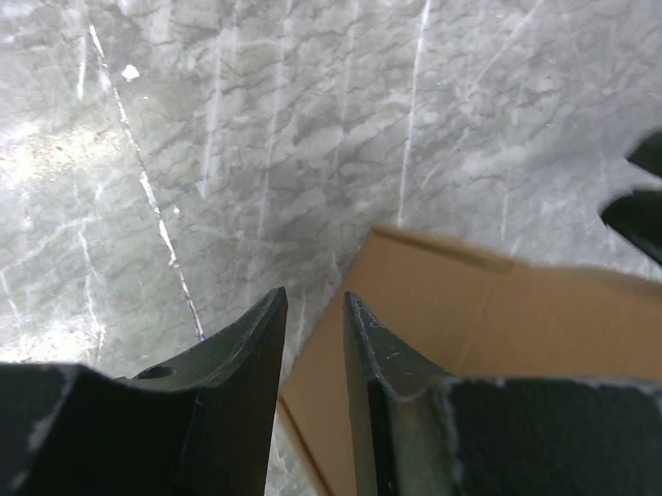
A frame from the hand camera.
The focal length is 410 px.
- straight-line distance the surface at (607, 186) to the surface at (208, 172): 27 centimetres.
- viewer distance to the surface at (296, 320): 22 centimetres.
- the surface at (629, 262) camera distance: 31 centimetres.
- more remote of the surface at (208, 172) and the surface at (361, 196): The surface at (361, 196).
